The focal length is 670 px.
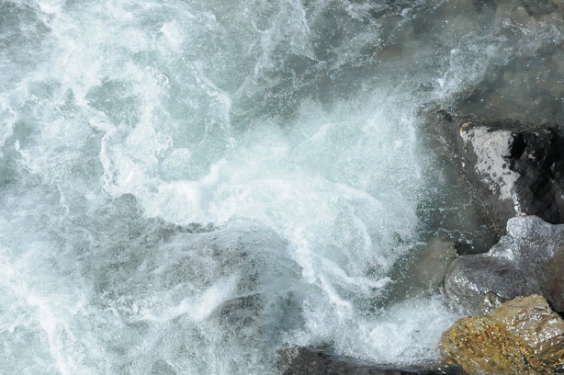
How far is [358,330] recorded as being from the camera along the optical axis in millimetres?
5590

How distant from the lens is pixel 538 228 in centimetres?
575

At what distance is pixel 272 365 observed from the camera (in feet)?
17.8

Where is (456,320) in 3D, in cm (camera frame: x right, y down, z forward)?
(143, 109, 550)

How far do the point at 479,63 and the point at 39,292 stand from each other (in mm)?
5010

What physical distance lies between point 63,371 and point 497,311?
3536 millimetres

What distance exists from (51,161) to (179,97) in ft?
4.84

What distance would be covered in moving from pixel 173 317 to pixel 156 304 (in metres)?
0.20

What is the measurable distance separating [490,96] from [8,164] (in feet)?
16.4

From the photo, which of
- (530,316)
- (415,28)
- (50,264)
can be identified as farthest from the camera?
(415,28)

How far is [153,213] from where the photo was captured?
6355 millimetres

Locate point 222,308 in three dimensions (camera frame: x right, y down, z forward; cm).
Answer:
(-51, 103, 568)

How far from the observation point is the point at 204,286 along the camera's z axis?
5795 mm

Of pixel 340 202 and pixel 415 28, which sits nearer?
pixel 340 202

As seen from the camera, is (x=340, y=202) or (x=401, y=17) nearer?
(x=340, y=202)

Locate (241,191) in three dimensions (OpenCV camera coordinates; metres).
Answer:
(-0.40, 0.04, 6.47)

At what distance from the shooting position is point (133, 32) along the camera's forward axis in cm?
768

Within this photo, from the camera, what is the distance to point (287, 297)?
580 cm

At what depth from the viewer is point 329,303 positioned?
5.75m

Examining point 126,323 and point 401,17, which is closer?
point 126,323

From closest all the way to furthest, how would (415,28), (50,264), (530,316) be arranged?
(530,316) → (50,264) → (415,28)

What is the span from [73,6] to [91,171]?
249 cm

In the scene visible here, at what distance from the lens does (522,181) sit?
5929 mm
